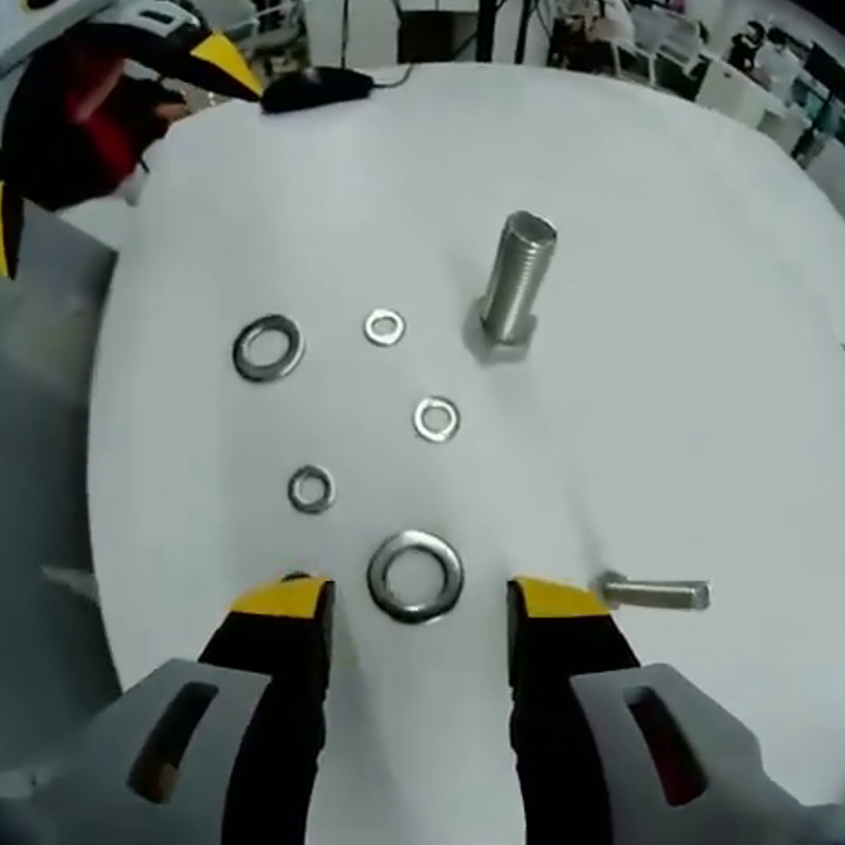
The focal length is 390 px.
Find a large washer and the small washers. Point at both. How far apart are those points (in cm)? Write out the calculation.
Large washer: pixel (376, 576), depth ≈ 13.5 cm
Small washers: pixel (437, 418), depth ≈ 15.8 cm
Difference in the image plane ≈ 6.3 cm
Depth difference = 15.8 - 13.5 = 2.3 cm
Total distance = √(difference in the image plane² + depth difference²) = √(6.3² + 2.3²) = 6.7 cm
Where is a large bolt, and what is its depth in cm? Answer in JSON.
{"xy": [514, 281], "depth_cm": 12.7}
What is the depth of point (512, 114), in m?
0.27
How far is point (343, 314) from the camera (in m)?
0.18
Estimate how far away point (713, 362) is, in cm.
16.6
